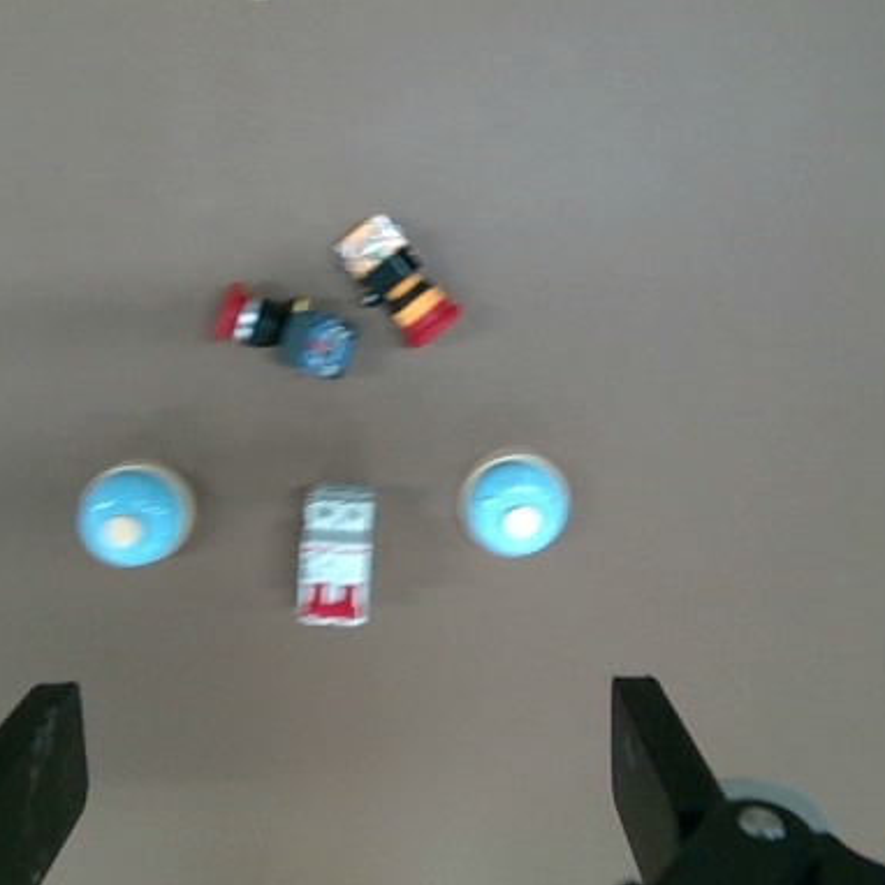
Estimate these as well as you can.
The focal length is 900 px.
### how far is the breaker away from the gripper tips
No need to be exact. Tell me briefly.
Looks like 14 inches.

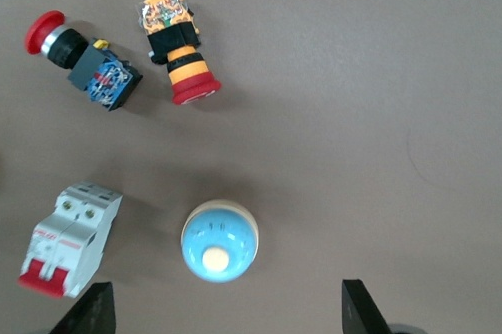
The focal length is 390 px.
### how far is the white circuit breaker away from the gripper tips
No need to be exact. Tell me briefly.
Looks like 6 inches.

